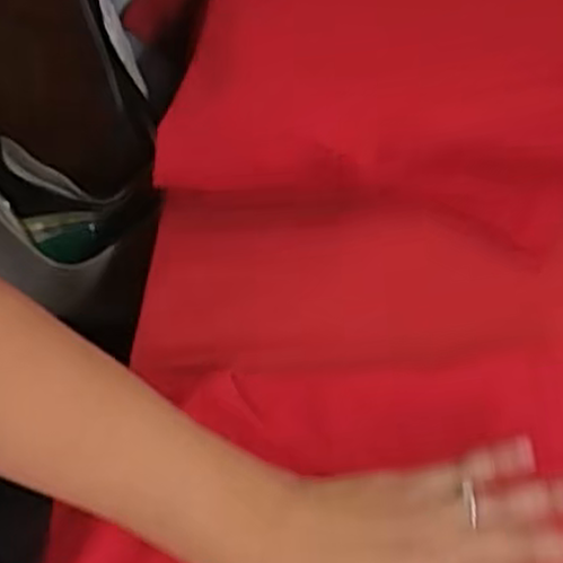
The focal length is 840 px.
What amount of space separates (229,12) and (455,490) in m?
0.386

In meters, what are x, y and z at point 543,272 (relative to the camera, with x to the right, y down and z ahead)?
(0.192, -0.007, 0.601)

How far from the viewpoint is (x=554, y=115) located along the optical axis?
573 mm

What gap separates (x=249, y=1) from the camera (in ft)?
2.066

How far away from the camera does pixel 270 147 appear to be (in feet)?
1.968

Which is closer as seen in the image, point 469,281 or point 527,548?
point 527,548

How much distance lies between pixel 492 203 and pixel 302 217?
0.142 metres

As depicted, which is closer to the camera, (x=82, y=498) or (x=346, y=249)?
(x=82, y=498)

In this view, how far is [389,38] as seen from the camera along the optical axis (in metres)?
0.605

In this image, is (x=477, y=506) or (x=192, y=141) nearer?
(x=477, y=506)

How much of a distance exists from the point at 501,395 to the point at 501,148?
0.178 meters

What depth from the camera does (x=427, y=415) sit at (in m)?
0.520

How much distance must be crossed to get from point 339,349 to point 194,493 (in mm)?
200

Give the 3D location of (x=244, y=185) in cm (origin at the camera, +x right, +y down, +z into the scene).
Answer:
(-2.7, -7.1, 61.0)

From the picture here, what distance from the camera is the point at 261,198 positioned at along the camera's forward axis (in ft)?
2.008

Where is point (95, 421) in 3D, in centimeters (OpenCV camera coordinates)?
(-8.4, 6.3, 39.2)

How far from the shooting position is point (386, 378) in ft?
1.747

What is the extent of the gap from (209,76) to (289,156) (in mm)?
83

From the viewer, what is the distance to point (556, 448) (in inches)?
19.91

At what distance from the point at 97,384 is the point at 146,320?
0.634 feet

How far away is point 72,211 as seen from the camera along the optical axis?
3.000 ft
